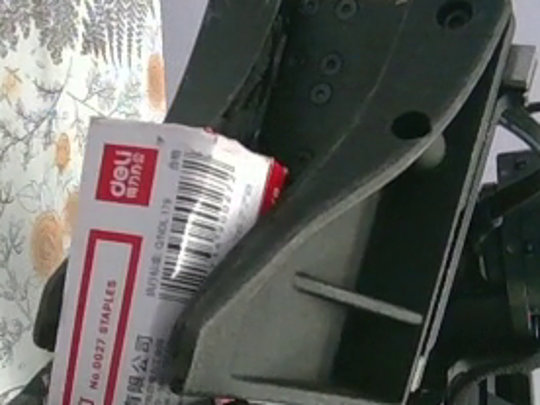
Relative to the spot at (261,327), the spot at (378,378) is further back by 4cm.
Looking through the camera, the spot at (323,364) is about 17cm away.
The Euclidean distance from the spot at (378,378) to the spot at (478,386) measures 14cm.
The depth of the spot at (32,130) is 39cm.
Measured from the camera, the spot at (470,30) is 18cm away.
The distance from the spot at (470,30) to the spot at (323,364) is 8cm.
From the spot at (32,130) to the spot at (261,327) it is 29cm.
